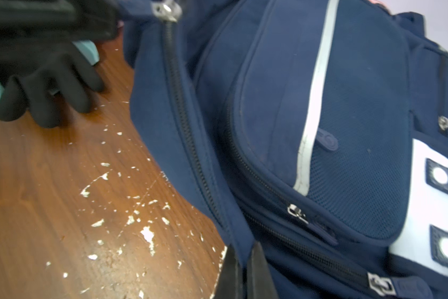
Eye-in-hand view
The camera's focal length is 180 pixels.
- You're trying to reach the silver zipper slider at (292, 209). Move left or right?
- right
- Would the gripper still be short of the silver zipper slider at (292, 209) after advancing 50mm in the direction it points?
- no
